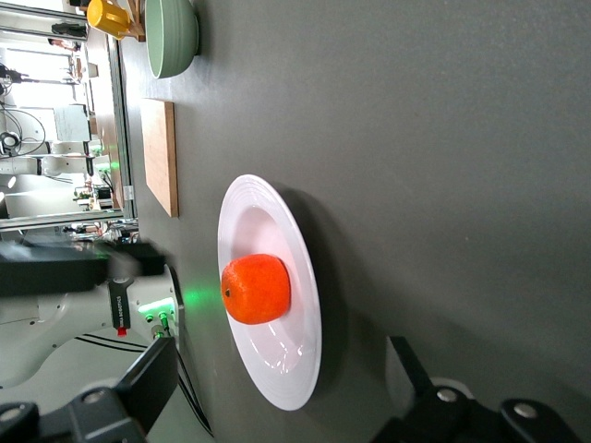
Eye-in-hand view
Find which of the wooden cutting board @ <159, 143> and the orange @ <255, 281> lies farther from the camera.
The wooden cutting board

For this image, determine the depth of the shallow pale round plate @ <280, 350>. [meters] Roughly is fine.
0.35 m

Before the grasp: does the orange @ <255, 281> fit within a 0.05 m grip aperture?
Nope

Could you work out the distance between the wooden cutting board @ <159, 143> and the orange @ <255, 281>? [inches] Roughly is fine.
23 in

